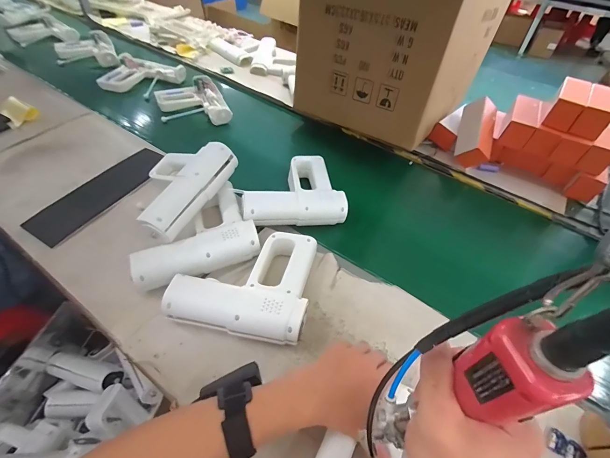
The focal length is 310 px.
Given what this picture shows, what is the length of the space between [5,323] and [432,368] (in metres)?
0.973

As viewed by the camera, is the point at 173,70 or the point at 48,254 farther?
the point at 173,70

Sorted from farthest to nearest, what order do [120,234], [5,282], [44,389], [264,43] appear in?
[264,43], [44,389], [5,282], [120,234]

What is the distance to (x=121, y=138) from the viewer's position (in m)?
0.737

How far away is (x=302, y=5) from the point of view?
706 millimetres

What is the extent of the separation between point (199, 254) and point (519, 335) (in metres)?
0.456

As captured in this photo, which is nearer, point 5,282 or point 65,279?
point 65,279

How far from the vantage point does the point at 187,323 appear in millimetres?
463

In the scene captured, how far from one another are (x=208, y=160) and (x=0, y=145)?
59.3 cm

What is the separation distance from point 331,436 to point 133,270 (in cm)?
36.7

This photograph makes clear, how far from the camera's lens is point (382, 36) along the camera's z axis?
648 mm

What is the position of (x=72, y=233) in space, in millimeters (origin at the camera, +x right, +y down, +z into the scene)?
(-444, 9, 586)

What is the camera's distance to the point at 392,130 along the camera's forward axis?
75.7cm

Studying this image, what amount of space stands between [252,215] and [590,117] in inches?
29.56

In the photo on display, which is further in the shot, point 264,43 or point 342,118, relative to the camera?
point 264,43

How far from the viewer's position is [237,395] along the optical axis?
1.050ft

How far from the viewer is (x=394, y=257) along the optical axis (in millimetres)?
992

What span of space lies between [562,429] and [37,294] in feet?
3.483

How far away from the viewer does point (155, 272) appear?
49.1 cm

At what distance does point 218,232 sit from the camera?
0.525 m

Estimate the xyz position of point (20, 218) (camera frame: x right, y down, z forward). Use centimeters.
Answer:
(-55.1, -2.0, 59.5)

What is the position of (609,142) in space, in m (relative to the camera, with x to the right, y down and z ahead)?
(0.668, -0.190, 0.673)

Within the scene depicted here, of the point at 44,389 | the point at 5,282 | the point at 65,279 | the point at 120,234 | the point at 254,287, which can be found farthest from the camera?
the point at 44,389
